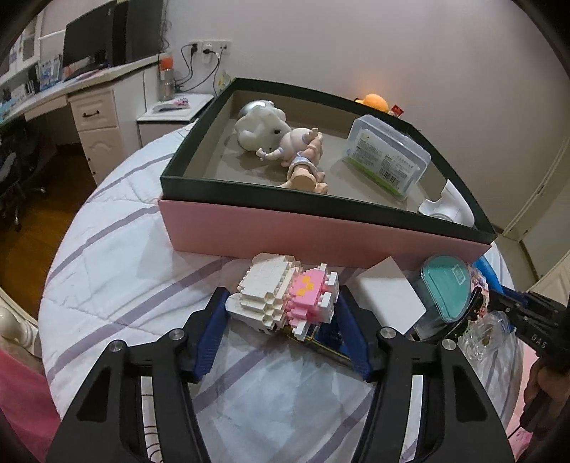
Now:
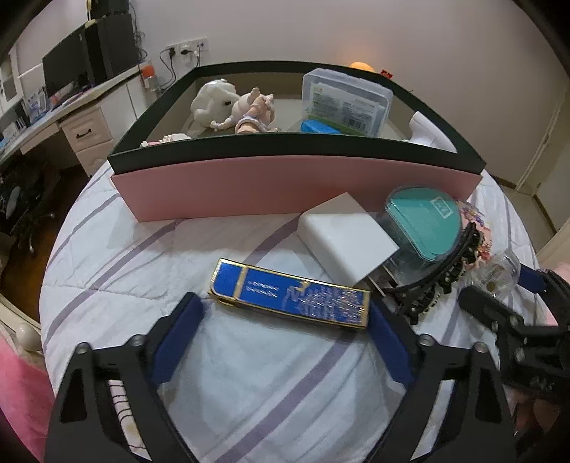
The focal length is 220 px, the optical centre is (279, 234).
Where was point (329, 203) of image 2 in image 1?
[377, 267]
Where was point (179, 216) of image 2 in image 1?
[224, 254]
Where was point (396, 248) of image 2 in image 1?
[424, 310]
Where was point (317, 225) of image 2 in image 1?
[368, 287]
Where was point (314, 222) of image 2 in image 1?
[366, 285]
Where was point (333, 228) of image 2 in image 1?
[380, 291]
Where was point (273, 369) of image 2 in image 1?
[324, 411]
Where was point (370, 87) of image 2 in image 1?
[413, 148]
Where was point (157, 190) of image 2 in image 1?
[213, 228]
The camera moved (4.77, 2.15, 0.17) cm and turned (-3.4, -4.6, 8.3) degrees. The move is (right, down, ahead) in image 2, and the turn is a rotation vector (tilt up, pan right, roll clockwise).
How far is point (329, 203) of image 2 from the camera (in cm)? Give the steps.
Same point in image 1: (377, 267)
Lens distortion: too large to triangulate
Estimated depth ≈ 12.8 cm
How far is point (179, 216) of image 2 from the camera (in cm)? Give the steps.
Same point in image 1: (224, 254)
Lens distortion: too large to triangulate
Estimated depth ≈ 13.9 cm
